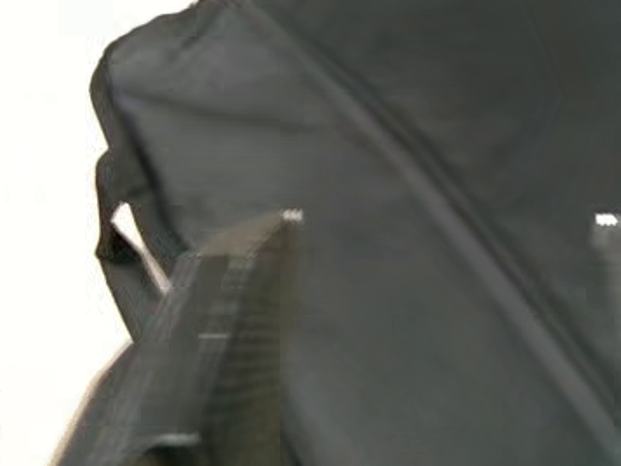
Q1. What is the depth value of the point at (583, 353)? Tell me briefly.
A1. About 184 mm.

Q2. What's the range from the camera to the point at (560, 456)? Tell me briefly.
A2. That's 175 mm.

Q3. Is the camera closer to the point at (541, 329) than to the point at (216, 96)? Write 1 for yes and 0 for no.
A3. 1

